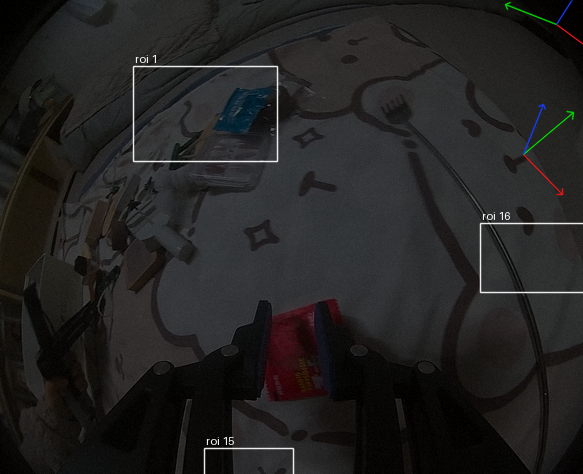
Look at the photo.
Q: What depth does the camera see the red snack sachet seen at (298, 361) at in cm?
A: 13.6 cm
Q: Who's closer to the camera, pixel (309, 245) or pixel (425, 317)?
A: Pixel (425, 317)
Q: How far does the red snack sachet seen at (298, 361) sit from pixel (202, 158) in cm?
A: 21.3 cm
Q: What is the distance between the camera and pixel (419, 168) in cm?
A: 15.1 cm
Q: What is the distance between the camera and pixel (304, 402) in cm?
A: 13.2 cm
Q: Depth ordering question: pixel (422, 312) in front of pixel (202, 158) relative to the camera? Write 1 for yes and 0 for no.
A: 1
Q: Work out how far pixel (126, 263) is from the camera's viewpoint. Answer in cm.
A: 23.6 cm
